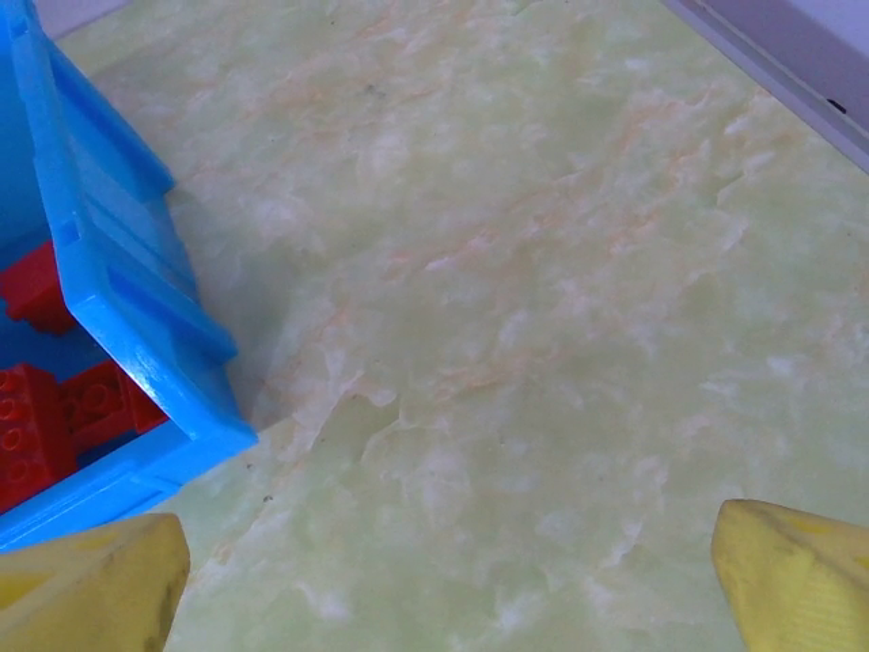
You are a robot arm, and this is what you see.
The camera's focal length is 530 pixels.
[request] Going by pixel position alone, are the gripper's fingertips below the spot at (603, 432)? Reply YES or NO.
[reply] YES.
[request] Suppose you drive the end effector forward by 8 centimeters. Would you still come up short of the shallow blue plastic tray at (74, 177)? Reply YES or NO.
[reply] YES
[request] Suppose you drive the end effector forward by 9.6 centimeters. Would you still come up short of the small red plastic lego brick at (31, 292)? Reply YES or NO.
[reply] YES
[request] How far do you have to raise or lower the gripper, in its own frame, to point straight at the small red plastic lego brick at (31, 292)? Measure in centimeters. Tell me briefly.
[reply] It's 2.8 centimeters down.
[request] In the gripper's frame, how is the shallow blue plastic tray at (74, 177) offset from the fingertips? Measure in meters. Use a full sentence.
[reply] The gripper should go 0.141 meters left, 0.040 meters up and 0.136 meters forward.
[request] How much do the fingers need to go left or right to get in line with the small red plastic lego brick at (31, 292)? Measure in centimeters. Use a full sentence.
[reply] The left/right displacement of the small red plastic lego brick at (31, 292) relative to the tool tip is 21.8 centimeters left.
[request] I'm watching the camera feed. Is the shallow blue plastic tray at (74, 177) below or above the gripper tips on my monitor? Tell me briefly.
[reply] The shallow blue plastic tray at (74, 177) appears above the gripper tips in the picture.
